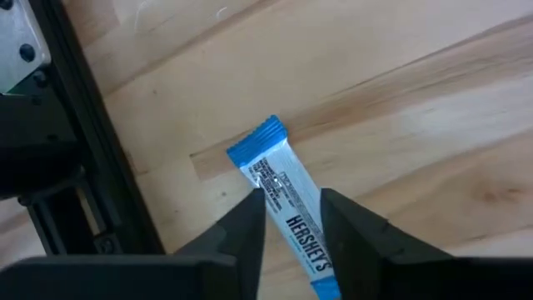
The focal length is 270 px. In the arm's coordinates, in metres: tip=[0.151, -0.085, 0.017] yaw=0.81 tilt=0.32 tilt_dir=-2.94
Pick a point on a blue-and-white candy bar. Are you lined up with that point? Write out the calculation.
Blue-and-white candy bar: at (279, 180)
Spot straight below the gripper: (303, 181)
Error right in the picture ≈ -0.011 m
Error up in the picture ≈ 0.000 m
Picture right, in the arm's axes = (cos(yaw), sin(yaw)) = (cos(0.81), sin(0.81)) = (0.689, 0.724)
Picture up, in the arm's axes = (-sin(yaw), cos(yaw)) = (-0.724, 0.689)
Move = error right * picture right + error up * picture up = -0.011 * (0.689, 0.724) + 0.000 * (-0.724, 0.689) = (-0.008, -0.008) m
Goal = tip + move = (0.151, -0.085) + (-0.008, -0.008) = (0.143, -0.093) m
Distance to move = sqrt((-0.008)^2 + (-0.008)^2) = 0.011 m
Lined up (within 0.02 m)? 0.011 < 0.02, so yes
